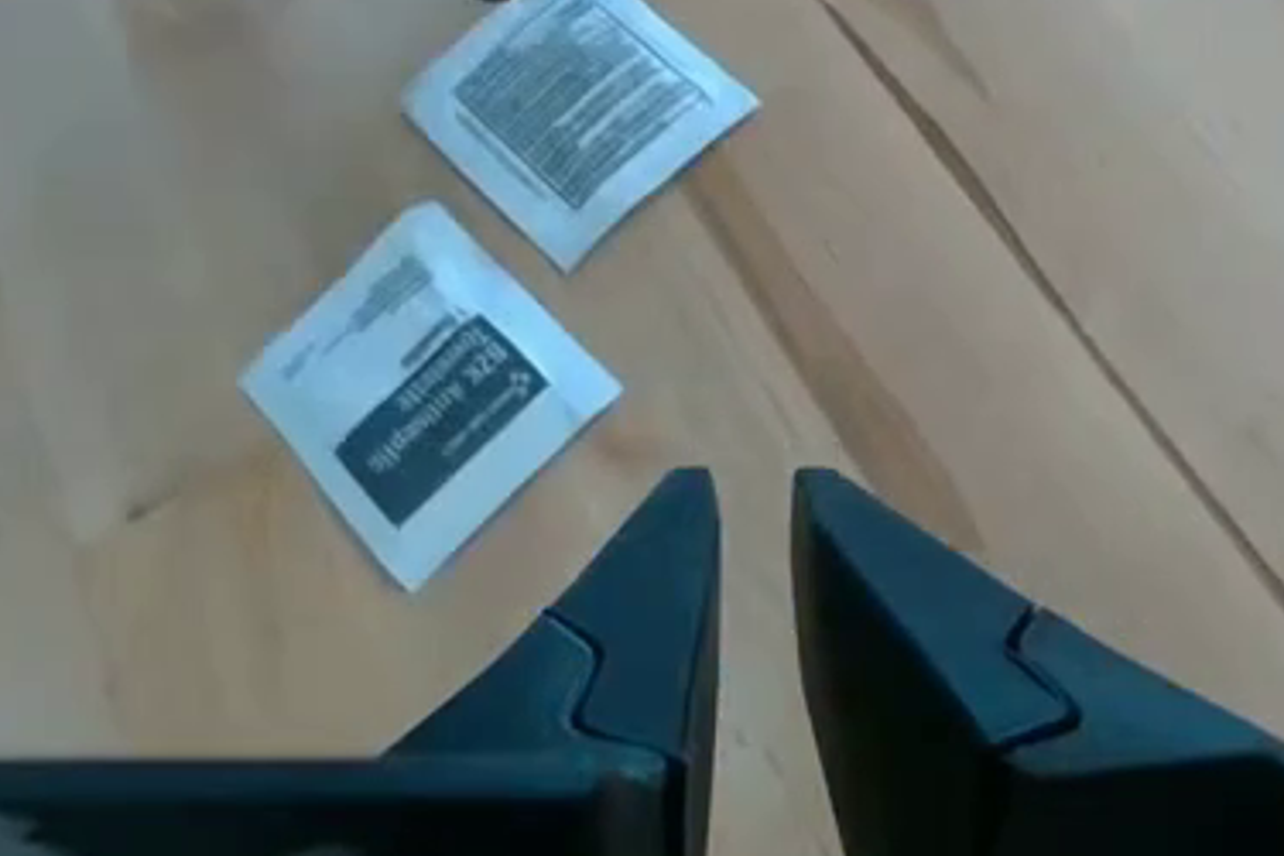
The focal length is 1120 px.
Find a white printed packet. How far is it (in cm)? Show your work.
Pixel: (426, 385)
Edges: (323, 490), (522, 292)
Size in pixels = sqrt((522 - 323)^2 + (490 - 292)^2) = 281 px
Physical size ≈ 5.1 cm
Depth = focal length * physical size / size in pixels = 1120 * 5.1 / 281 = 20.3 cm
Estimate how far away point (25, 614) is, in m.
0.201
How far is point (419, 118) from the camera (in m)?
0.227
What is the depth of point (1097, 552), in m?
0.176
